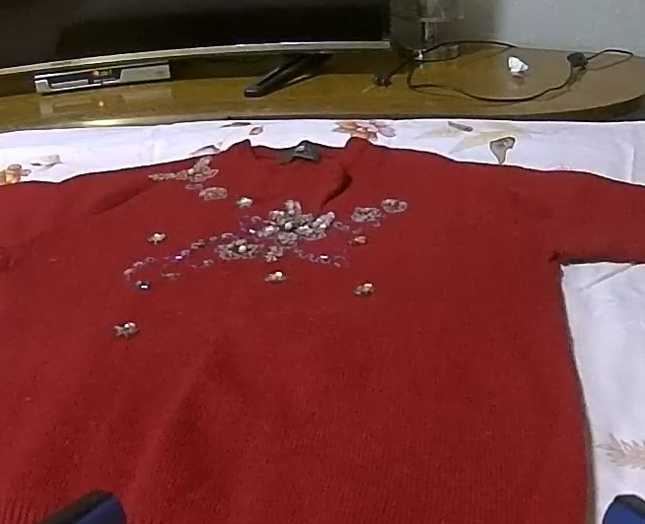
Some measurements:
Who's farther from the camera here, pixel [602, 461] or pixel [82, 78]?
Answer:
pixel [82, 78]
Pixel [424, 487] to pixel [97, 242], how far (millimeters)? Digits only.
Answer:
368
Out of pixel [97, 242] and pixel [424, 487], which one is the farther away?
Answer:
pixel [97, 242]
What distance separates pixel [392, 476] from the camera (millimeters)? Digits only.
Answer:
356
